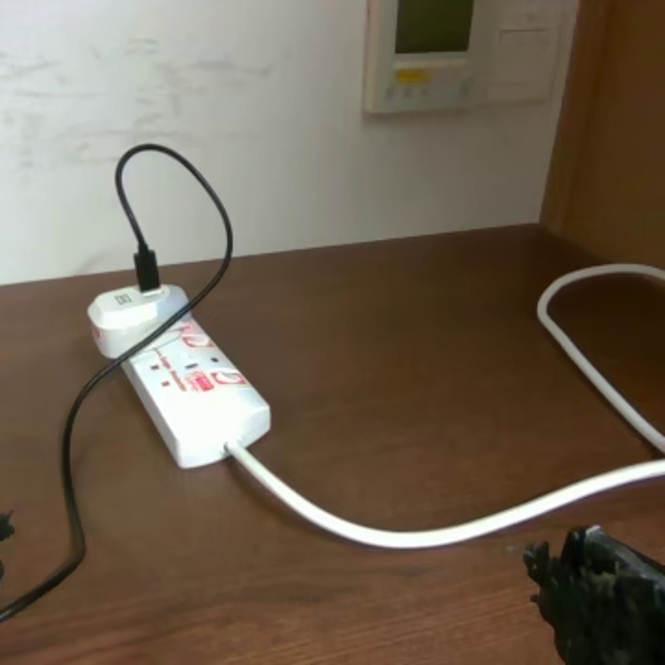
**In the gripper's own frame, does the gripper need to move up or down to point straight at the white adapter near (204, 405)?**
It's down.

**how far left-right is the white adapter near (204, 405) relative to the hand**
Something like 4.6 cm to the left.

